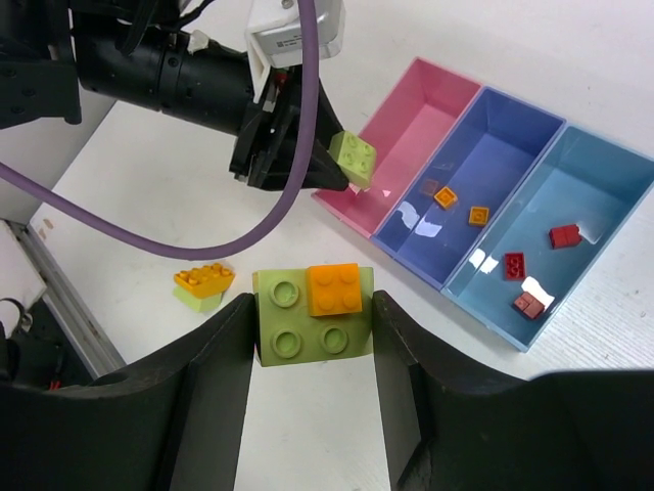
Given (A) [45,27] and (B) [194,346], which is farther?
(A) [45,27]

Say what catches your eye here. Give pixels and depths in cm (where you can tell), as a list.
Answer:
- light blue bin (613, 174): 32.7 cm
- counter (491, 358)
- purple-blue bin (501, 153): 39.3 cm

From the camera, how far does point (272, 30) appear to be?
0.208 meters

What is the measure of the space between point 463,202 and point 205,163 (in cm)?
33.7

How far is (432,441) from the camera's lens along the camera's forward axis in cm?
6.5

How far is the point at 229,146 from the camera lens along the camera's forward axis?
1.746 feet

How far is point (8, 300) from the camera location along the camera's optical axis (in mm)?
608

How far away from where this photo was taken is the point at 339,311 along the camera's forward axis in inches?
5.25

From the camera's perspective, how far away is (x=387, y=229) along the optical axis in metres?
0.361

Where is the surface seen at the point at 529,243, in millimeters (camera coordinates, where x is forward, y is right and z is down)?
(363, 181, -4)

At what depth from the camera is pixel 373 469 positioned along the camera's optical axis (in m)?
0.370

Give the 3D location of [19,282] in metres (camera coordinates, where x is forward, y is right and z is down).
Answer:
(0.622, -0.482, 0.054)

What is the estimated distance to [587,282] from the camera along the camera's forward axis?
34.3cm

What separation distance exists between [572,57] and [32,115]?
1.498 ft

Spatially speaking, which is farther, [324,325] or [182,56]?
[182,56]

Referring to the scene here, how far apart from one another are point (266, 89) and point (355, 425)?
0.307m

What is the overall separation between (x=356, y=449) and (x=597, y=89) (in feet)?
1.346

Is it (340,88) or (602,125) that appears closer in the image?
(602,125)
